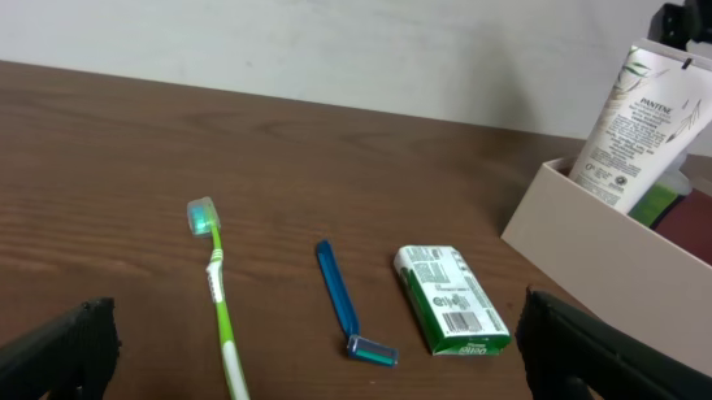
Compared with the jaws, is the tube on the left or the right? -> Pretty sure it's right.
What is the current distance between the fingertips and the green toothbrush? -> The gap is 26.3 centimetres.
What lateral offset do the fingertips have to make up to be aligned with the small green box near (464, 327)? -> 10.6 centimetres to the right.
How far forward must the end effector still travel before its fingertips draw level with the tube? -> 22.4 centimetres in the pointing direction.
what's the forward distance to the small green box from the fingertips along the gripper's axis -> About 13.8 centimetres along the axis.
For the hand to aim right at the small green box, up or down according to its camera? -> Go down.
